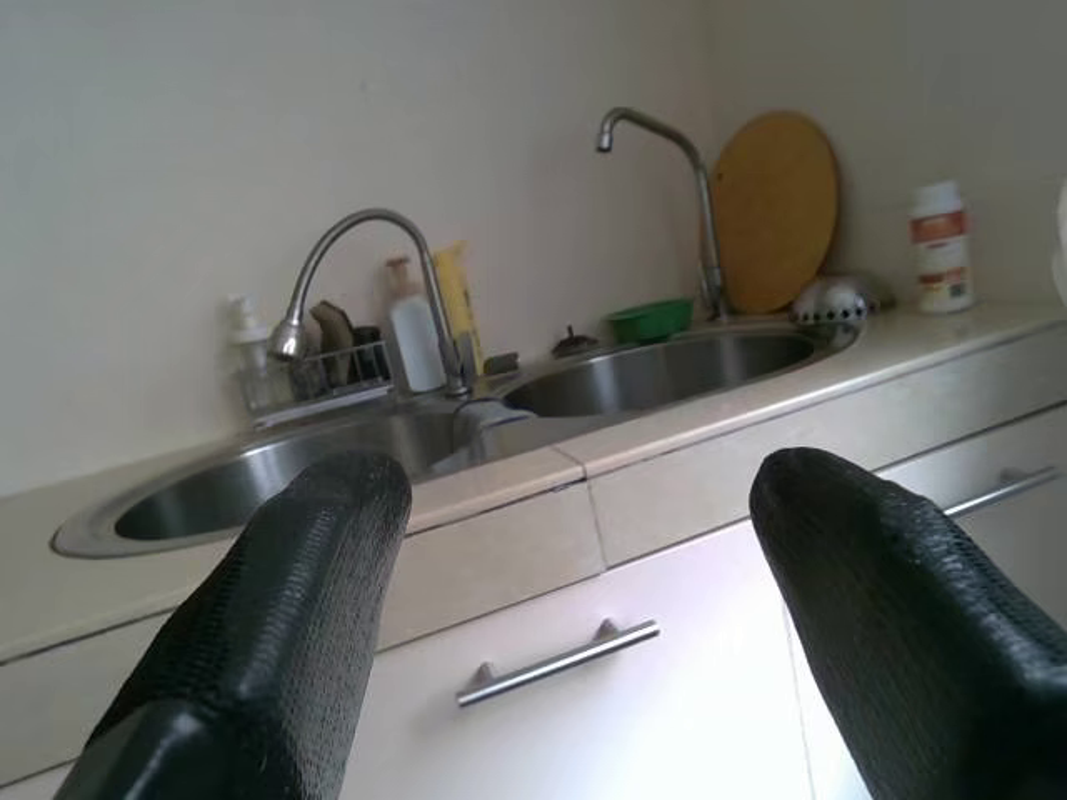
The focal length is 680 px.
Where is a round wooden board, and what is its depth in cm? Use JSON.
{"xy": [776, 209], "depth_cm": 94.0}
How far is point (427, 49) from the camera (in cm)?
92.2
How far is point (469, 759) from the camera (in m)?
0.475
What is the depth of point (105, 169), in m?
0.844
